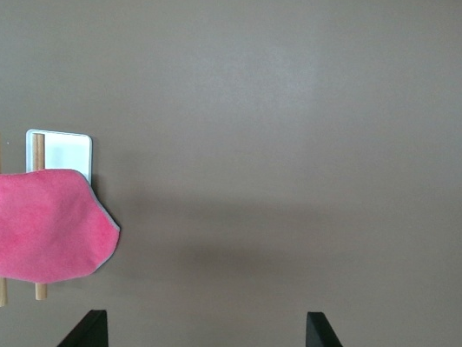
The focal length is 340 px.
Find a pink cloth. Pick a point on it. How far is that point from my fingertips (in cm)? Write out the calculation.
Where the fingertips would meet: pixel (209, 318), depth ≈ 16.4 cm
Pink cloth: pixel (37, 226), depth ≈ 44.9 cm
Forward = object depth - fingertip depth = 44.9 - 16.4 = 28.5 cm
Right of the fingertips ≈ -24.8 cm
Down from the fingertips ≈ -1.4 cm
Distance = √(forward² + right² + down²) = √(28.5² + (-24.8)² + (-1.4)²) = 37.8 cm
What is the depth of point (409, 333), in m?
0.570
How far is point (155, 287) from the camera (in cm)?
58.1
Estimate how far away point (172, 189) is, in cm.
54.9
